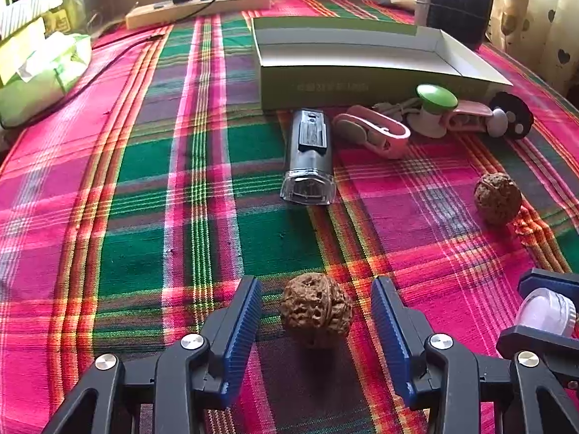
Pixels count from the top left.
Question: how far away is the open green box from the camera in this shot
I need it in m.
Answer: 0.199

Question: Of the two, the silver-black flashlight and the black-white toy, which one is farther back?
Answer: black-white toy

Question: If I'm looking through this camera, how far away is the brown walnut? I need it in m.
Answer: 0.101

Question: How far off is the green-topped spool at pixel (436,109) from the black-white toy at pixel (512,115)? I need it in m.
Answer: 0.092

Question: Tell me which of the black heater and the green-topped spool is more distant from the lens.
Answer: black heater

Question: distance from camera to the pink clip? I need it in m.
Answer: 0.184

Question: How wide does the silver-black flashlight measure? I need it in m.
Answer: 0.025

